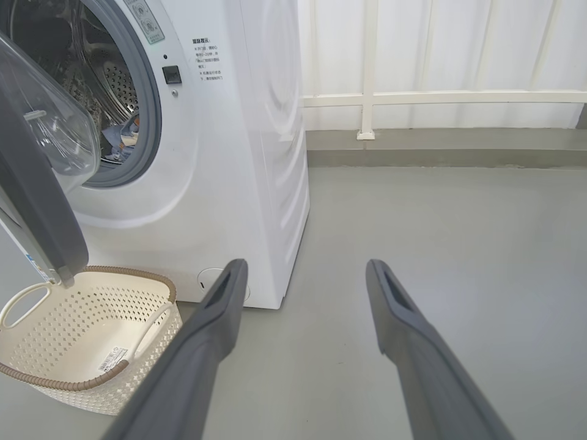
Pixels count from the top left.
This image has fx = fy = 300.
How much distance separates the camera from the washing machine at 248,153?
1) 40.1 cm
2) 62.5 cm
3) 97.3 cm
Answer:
1
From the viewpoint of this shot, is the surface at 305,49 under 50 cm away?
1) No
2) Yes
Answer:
1
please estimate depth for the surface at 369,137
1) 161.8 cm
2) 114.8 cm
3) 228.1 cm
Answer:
2
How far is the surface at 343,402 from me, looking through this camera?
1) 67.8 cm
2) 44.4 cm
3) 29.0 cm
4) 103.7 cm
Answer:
2
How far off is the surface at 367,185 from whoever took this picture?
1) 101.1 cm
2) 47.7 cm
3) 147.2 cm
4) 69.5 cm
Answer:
1
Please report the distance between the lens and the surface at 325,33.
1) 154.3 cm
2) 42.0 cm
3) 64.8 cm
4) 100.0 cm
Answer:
4
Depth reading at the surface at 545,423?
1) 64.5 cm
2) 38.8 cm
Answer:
2
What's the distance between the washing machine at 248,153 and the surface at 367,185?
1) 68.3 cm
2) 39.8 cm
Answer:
1
